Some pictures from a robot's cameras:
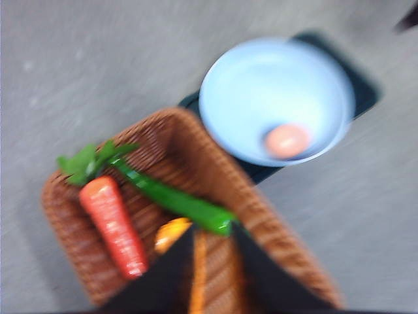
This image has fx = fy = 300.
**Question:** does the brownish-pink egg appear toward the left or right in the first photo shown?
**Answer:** Right

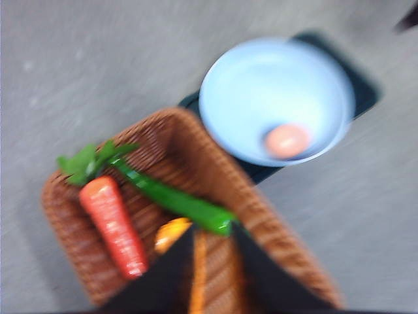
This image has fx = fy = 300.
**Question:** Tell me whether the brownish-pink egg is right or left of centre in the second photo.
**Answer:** Right

